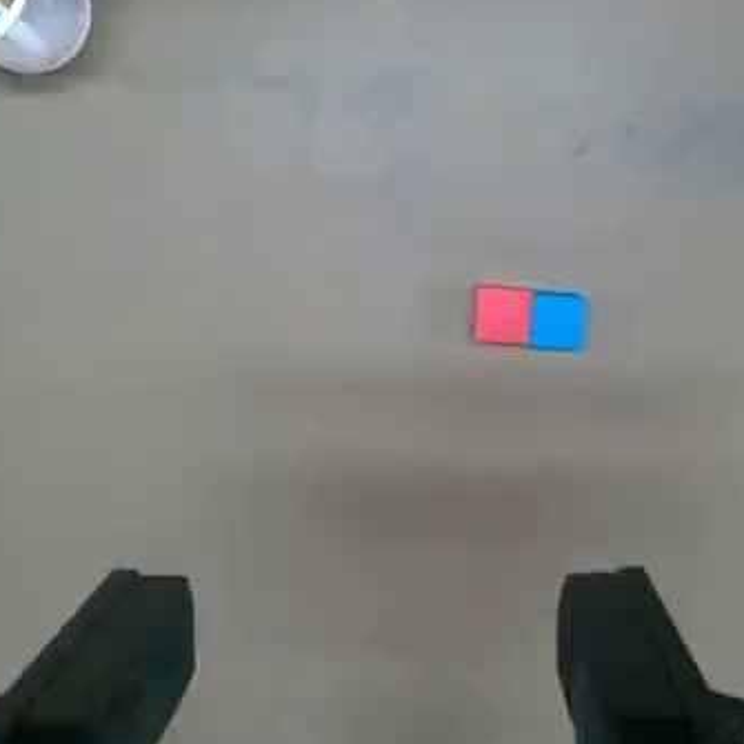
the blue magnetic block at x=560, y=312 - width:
3.6 centimetres
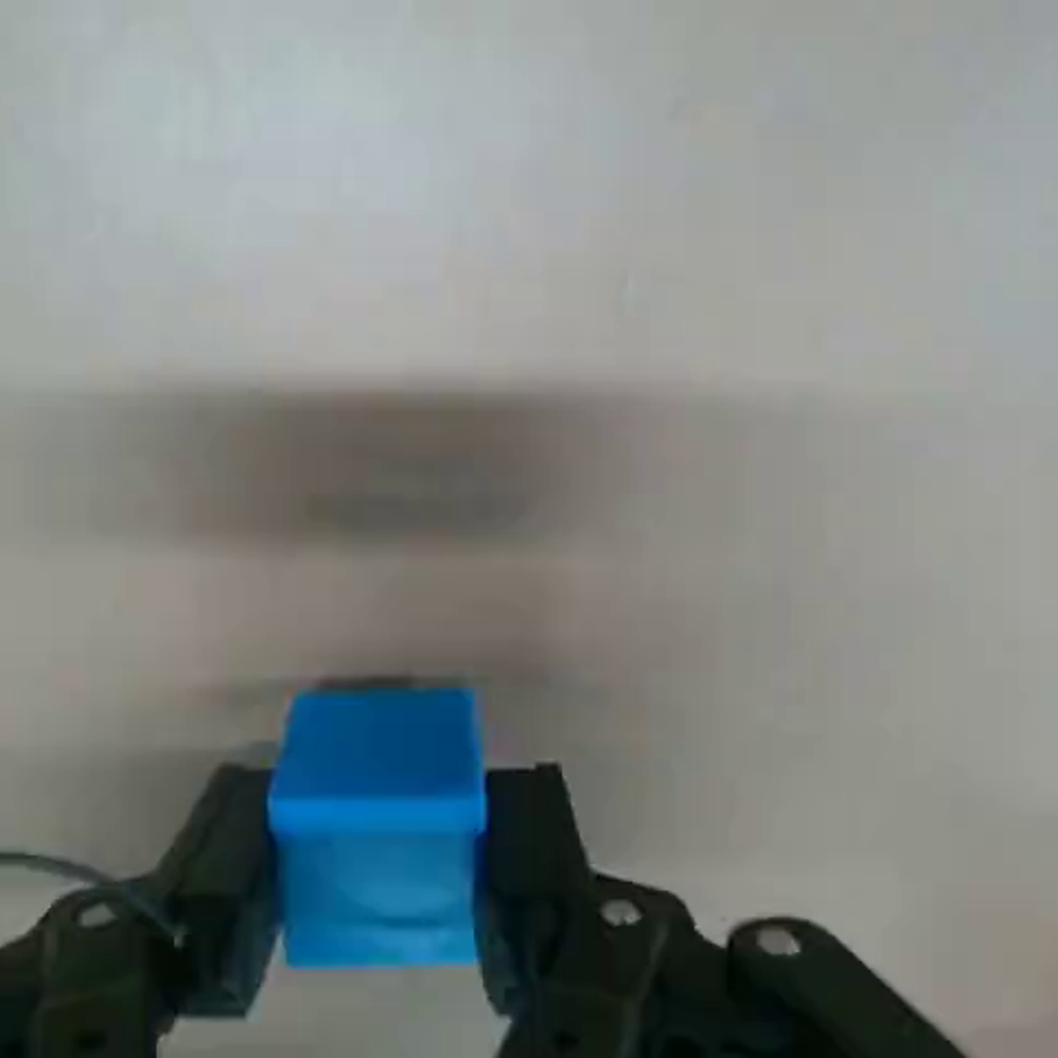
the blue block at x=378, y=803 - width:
3.1 centimetres
